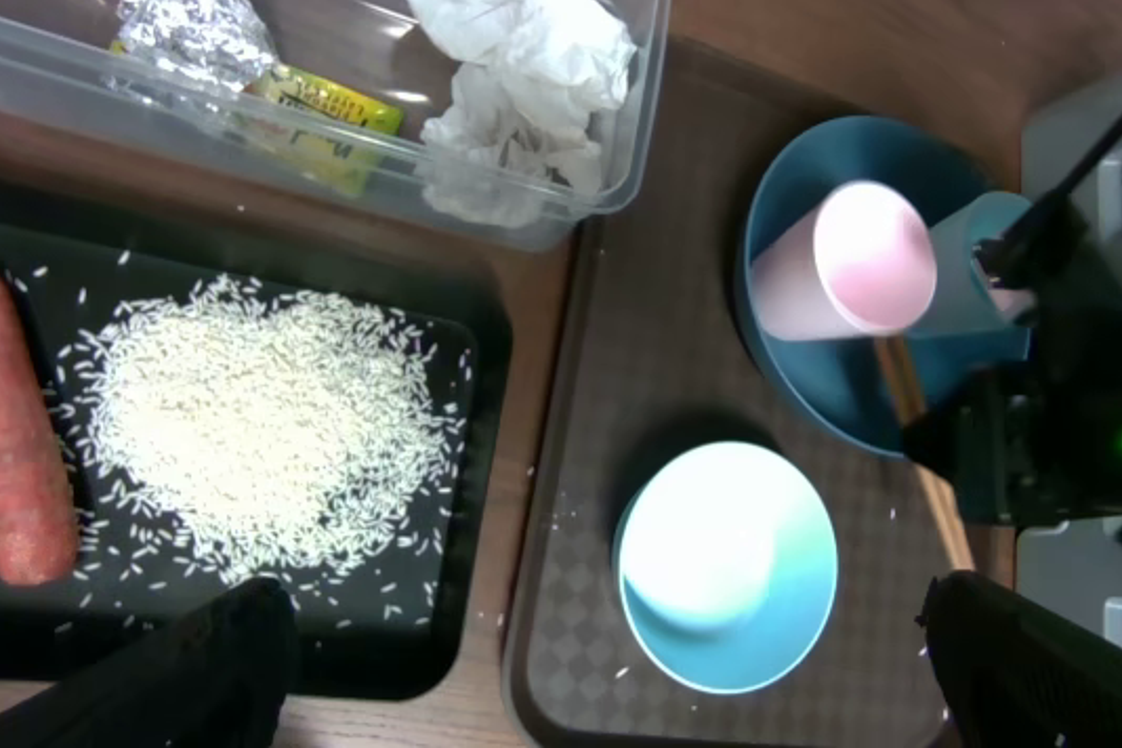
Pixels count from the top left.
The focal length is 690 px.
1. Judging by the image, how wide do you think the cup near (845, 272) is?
Approximately 0.091m.
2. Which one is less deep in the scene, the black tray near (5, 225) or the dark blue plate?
The black tray sits closer.
